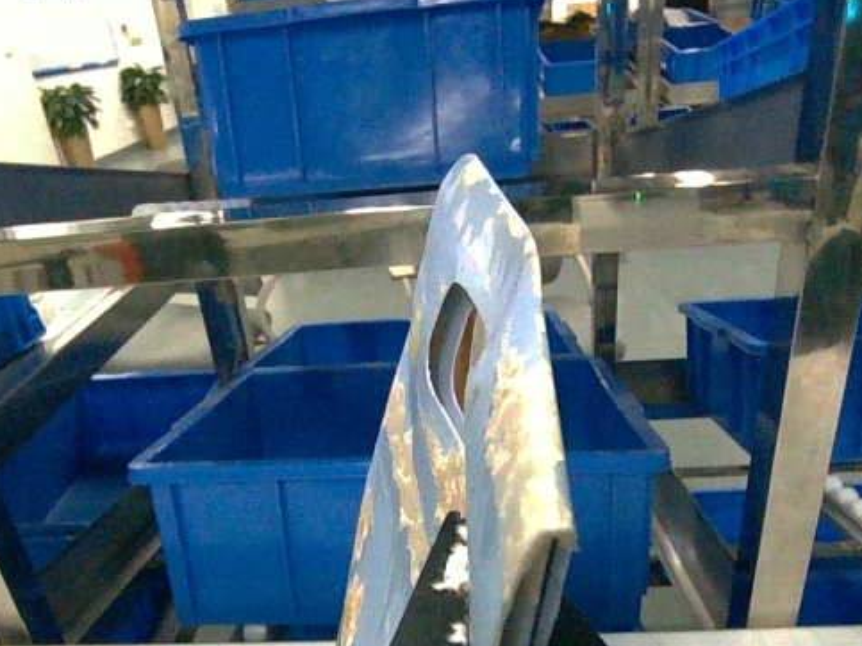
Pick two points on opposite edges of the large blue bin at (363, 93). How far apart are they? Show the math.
Actual size: about 32.3 cm
Edge pixels: (205, 107), (537, 79)
Size in the image = sqrt((537 - 205)^2 + (107 - 79)^2) = 333 px
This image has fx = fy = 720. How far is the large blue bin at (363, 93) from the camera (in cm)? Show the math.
Depth = focal length * actual size / size in the image = 720 * 32.3 / 333 = 69.8 cm
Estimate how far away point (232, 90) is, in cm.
69.2
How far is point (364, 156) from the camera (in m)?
0.708
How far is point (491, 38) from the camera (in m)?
0.658
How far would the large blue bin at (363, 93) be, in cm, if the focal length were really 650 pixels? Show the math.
Depth = focal length * actual size / size in the image = 650 * 32.3 / 333 = 63.0 cm
